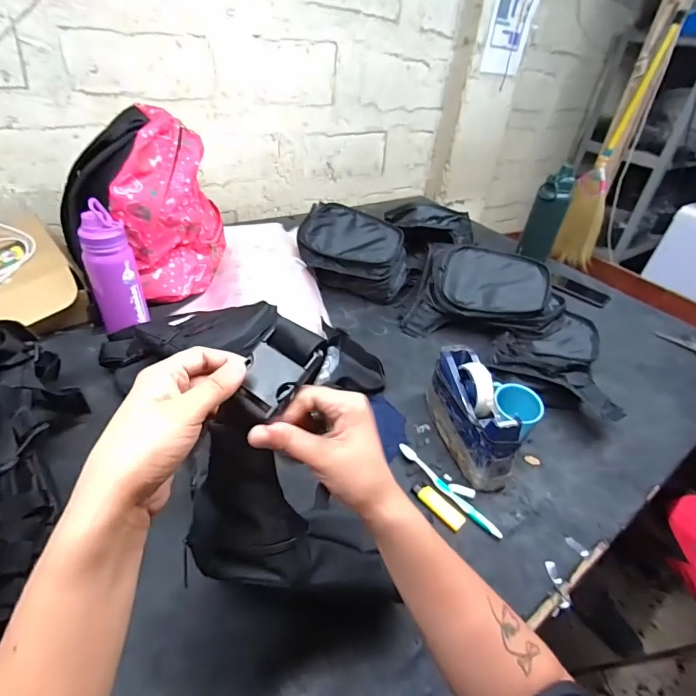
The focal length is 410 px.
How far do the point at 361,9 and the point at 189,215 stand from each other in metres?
0.88

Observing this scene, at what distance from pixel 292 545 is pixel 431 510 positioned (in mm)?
288

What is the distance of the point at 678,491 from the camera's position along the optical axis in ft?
2.59

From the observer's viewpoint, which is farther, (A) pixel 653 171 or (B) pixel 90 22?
(A) pixel 653 171

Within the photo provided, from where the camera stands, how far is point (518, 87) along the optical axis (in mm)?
1666

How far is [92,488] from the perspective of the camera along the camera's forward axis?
22.3cm

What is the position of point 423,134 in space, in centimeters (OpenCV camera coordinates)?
(29.1, -81.8, 151.5)

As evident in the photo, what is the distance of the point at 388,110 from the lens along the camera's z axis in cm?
137.1

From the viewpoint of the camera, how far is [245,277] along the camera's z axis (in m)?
0.92

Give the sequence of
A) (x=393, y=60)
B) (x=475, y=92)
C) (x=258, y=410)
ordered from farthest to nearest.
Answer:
(x=475, y=92)
(x=393, y=60)
(x=258, y=410)

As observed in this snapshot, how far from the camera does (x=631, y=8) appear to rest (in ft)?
5.26

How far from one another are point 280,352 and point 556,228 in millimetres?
1015

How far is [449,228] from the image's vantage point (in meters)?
1.00

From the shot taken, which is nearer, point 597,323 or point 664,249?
point 597,323

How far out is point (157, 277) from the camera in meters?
0.84

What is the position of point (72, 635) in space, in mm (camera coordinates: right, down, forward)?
(-133, 138, 207)

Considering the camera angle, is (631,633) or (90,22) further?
(631,633)

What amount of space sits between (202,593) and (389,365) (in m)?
0.48

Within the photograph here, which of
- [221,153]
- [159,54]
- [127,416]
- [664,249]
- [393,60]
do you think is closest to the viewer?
[127,416]

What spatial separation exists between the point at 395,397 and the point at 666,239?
1637 millimetres

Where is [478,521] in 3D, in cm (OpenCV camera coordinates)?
(17.8, 23.4, 55.7)

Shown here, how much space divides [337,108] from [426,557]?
1344 millimetres

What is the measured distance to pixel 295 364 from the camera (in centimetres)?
30.4
